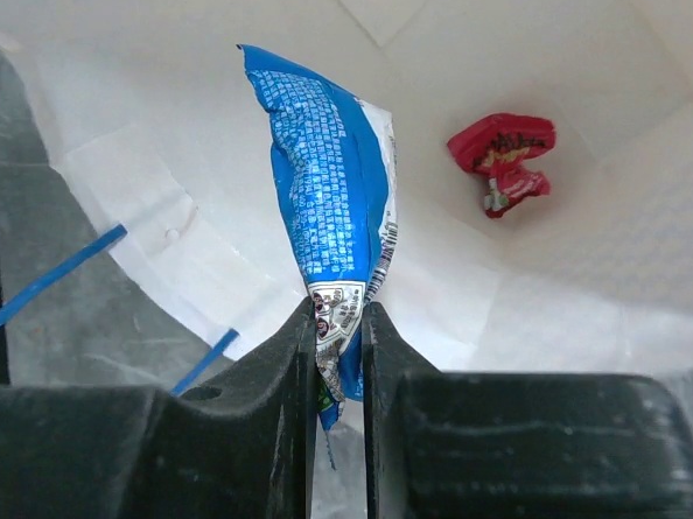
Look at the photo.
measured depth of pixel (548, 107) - 354mm
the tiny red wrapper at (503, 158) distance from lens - 352mm
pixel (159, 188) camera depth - 268mm
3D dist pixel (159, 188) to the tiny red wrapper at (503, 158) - 248mm
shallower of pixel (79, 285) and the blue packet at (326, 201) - the blue packet at (326, 201)
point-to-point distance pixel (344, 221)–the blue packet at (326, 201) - 7mm
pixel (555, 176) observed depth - 357mm
